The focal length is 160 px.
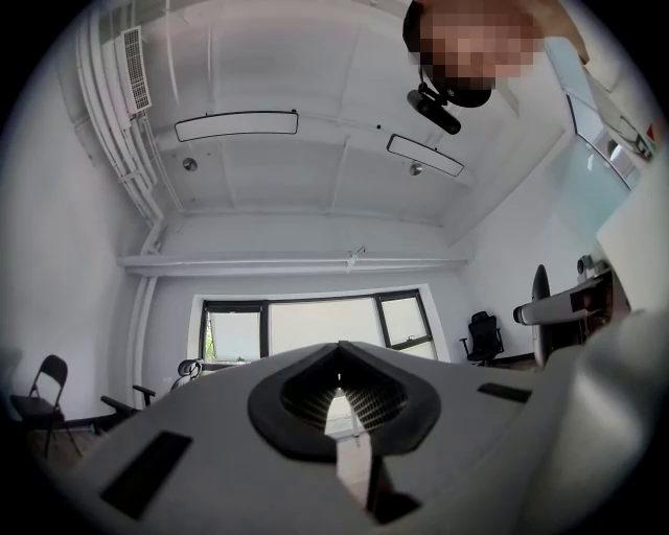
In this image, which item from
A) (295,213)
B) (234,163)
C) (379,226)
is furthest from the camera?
(379,226)

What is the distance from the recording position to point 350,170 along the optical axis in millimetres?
2110

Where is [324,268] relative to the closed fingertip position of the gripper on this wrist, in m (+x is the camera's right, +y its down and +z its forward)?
(-0.147, -0.033, 1.778)

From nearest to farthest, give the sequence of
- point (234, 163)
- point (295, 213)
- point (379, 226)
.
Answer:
point (234, 163) → point (295, 213) → point (379, 226)

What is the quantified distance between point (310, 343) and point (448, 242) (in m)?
3.466

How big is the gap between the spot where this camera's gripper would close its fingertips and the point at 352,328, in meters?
2.315

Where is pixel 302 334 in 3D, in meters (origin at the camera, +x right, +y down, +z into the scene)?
(-0.461, 0.948, 2.051)

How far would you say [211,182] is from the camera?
1809mm

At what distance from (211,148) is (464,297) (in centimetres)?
481.4

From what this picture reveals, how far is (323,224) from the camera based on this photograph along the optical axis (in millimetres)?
2461

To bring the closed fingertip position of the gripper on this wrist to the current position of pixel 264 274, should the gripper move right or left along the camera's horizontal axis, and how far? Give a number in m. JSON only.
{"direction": "left", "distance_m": 0.946}

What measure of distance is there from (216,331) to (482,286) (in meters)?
4.528

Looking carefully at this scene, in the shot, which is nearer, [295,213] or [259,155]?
[259,155]

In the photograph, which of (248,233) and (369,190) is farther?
(369,190)

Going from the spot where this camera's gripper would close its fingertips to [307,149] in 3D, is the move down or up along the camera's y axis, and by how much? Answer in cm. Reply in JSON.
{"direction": "up", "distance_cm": 158.2}

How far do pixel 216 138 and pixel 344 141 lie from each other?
160.6 centimetres

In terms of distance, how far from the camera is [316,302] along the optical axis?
2.292 m

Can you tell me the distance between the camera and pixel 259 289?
1.870 metres

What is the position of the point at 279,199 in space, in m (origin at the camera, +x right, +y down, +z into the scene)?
(-0.901, -1.077, 2.331)

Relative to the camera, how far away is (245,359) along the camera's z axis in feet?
6.129

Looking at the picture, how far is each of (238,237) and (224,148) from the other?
1.227m

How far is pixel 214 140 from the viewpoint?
4.412 ft

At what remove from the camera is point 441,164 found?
5.222 feet

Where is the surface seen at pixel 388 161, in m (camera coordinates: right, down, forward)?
(0.777, -1.567, 2.038)

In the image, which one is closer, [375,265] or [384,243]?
[375,265]

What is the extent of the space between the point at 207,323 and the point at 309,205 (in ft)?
7.892

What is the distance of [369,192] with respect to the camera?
2479 millimetres
